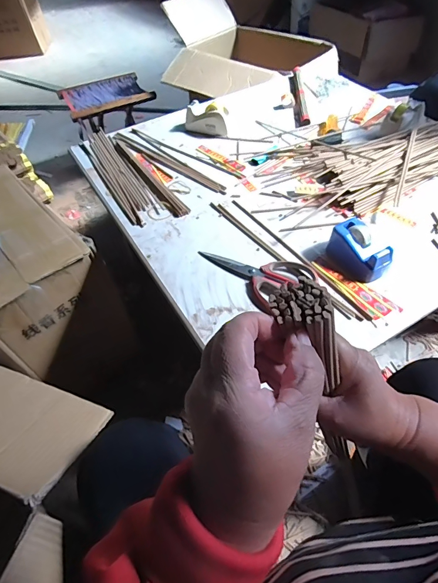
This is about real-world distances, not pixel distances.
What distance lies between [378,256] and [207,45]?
108.8cm

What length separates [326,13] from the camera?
178.2cm

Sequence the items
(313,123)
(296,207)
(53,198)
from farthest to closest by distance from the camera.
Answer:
1. (53,198)
2. (313,123)
3. (296,207)

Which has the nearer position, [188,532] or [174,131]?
[188,532]

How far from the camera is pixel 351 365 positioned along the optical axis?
267 millimetres

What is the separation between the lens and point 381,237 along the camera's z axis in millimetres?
645

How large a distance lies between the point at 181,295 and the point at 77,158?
1.577ft

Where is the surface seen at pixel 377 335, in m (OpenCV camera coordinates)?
(0.231, 0.064, 0.527)

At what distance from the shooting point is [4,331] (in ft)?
2.23

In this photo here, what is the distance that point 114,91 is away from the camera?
139.3 cm

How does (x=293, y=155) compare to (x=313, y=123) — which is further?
(x=313, y=123)

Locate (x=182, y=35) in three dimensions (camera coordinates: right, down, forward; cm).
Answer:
(-12.5, -88.6, 125.4)

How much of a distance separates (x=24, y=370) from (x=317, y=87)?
102.8 centimetres

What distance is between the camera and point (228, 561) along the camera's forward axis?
0.18m

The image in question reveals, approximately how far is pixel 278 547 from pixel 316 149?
0.77 meters

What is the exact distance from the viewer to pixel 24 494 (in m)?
0.42

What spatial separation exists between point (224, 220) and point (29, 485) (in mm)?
505

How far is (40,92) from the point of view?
208.5 centimetres

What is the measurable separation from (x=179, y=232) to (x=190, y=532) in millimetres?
548

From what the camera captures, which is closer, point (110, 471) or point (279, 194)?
point (110, 471)

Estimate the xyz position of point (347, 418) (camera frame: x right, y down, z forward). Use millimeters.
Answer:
(96, 95, 270)

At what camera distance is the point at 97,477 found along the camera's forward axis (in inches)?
18.21

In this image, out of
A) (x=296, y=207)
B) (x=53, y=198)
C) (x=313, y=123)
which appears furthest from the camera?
(x=53, y=198)
